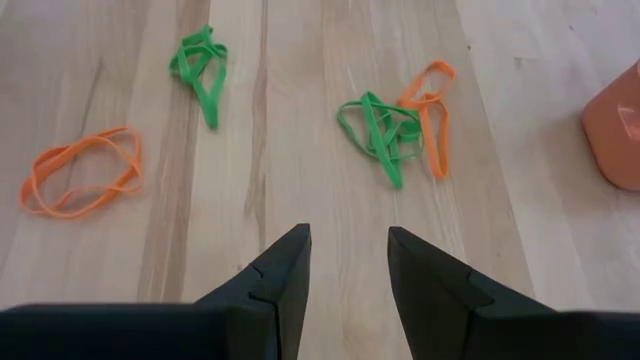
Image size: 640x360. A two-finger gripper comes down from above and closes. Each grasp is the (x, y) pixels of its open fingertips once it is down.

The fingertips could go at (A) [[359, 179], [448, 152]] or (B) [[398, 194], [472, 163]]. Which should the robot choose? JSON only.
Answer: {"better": "A", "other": "slips"}

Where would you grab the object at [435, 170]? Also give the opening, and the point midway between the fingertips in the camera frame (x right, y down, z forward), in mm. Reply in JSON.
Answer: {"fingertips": [[349, 130], [437, 134]], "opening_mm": 71, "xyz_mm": [56, -37, 247]}

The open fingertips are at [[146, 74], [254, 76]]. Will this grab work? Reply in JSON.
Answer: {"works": true}

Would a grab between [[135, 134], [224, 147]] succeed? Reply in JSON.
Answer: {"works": false, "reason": "misses"}

